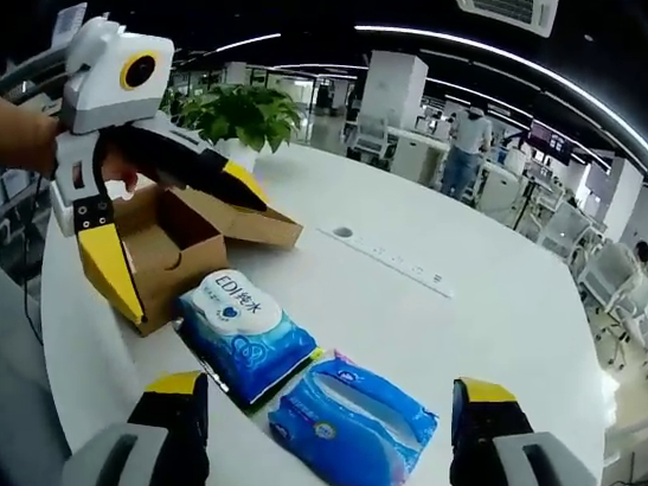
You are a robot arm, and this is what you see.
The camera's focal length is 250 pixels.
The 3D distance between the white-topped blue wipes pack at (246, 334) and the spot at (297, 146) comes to one hundred sixteen centimetres.
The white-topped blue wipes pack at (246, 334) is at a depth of twenty-one centimetres.
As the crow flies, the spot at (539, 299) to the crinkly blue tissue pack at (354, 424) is fifty-five centimetres.
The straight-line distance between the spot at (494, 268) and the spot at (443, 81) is six hundred thirty-five centimetres.
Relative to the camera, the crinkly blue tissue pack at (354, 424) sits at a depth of fifteen centimetres.
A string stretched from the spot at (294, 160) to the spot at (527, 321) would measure ninety-three centimetres.
